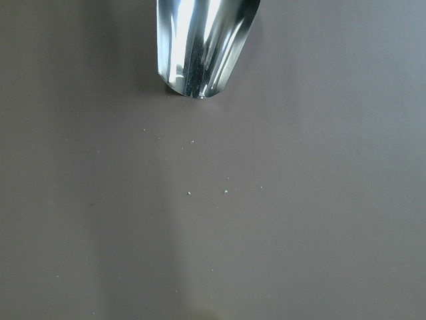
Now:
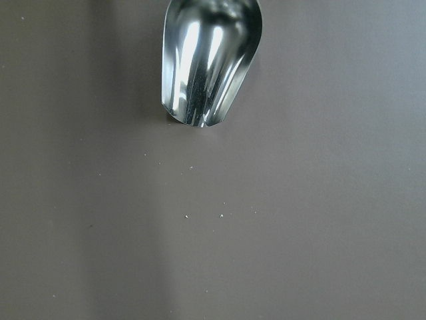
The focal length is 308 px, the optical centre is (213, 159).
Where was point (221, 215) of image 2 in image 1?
[226, 191]
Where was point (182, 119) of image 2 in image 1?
[180, 90]
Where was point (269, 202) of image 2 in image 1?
[276, 176]
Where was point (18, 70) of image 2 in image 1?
[11, 46]
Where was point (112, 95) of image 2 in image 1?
[107, 68]
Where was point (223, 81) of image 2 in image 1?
[223, 48]
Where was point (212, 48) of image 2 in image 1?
[209, 13]
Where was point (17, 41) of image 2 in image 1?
[8, 16]
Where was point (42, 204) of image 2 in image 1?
[42, 183]
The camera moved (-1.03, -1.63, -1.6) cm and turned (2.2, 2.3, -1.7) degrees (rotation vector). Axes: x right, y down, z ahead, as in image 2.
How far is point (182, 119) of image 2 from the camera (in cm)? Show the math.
Same point in image 1: (180, 90)
Lens distortion: small
Without the rotation = (180, 90) rotated by (-2.2, -2.3, 1.7) degrees = (170, 101)
Shift in y = 101 − 119 = -18 px
Pixels from centre = 101 − 159 = -58 px
Depth = (focal length × move down − pixels from centre × move ahead) / shift = (308 × (-1.63) − (-58) × (-1.6)) / (-18) = (-502.04 − 92.8) / (-18) = -594.84 / (-18) = 33.0 cm
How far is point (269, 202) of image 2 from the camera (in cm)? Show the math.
Same point in image 1: (276, 176)
Lens distortion: small
Without the rotation = (276, 176) rotated by (-2.2, -2.3, 1.7) degrees = (263, 189)
Shift in y = 189 − 202 = -13 px
Pixels from centre = 189 − 159 = 30 px
Depth = (focal length × move down − pixels from centre × move ahead) / shift = (308 × (-1.63) − 30 × (-1.6)) / (-13) = (-502.04 − (-48)) / (-13) = -454.04 / (-13) = 34.9 cm
